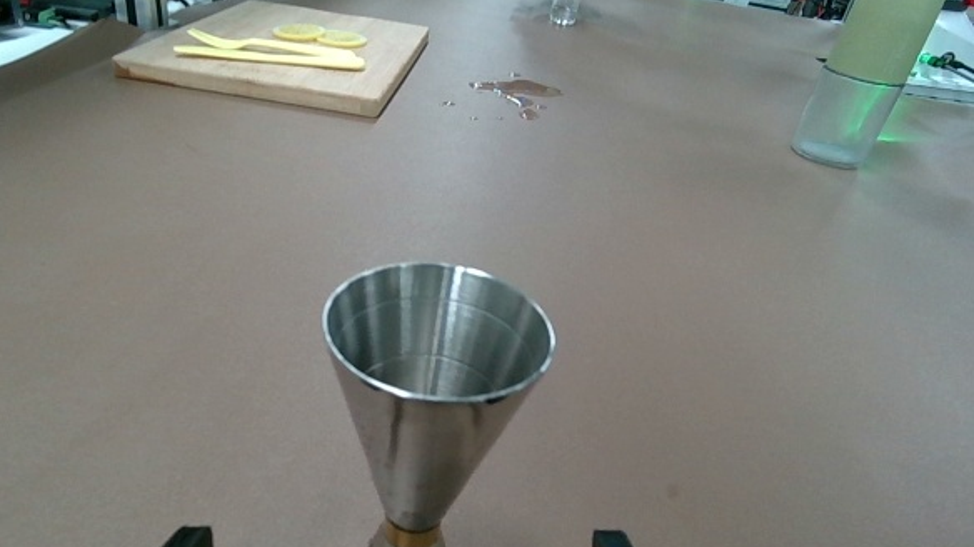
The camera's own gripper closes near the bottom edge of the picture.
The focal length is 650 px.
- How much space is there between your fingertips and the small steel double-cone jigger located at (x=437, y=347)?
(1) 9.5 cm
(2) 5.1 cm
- (2) 5.1 cm
